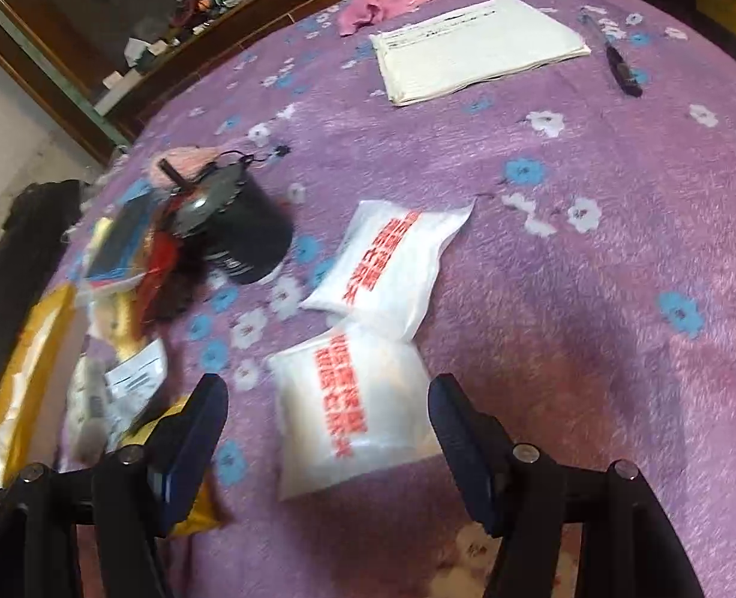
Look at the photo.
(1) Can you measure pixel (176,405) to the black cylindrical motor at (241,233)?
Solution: Between pixel (176,405) and the black cylindrical motor at (241,233), the distance is 10 cm.
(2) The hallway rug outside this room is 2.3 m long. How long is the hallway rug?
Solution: The hallway rug is 2.3 m long.
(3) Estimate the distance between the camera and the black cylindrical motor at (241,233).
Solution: Measured from the camera, the black cylindrical motor at (241,233) is 19 cm away.
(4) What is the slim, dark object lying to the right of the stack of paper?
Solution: A pen
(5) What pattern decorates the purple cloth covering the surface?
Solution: Blue and white flowers
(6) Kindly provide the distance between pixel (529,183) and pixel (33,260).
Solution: The distance from pixel (529,183) to pixel (33,260) is 153 cm.
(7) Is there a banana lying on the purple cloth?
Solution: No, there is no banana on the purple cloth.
